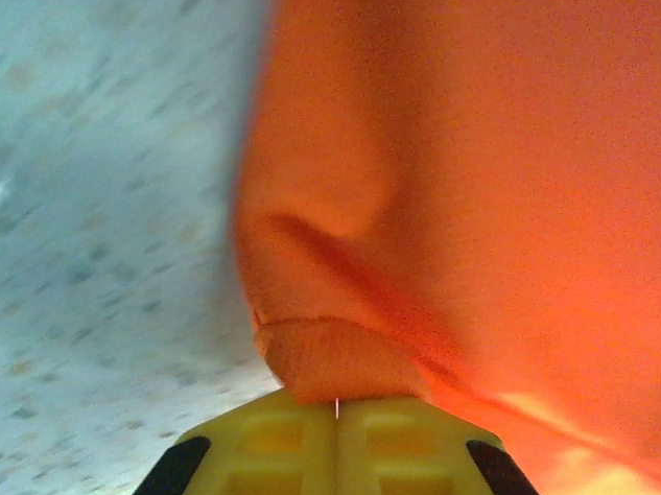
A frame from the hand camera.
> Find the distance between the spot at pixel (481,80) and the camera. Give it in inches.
3.1 inches
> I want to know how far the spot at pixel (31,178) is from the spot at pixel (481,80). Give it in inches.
3.3 inches
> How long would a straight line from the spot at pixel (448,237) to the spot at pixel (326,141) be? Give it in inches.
1.3 inches
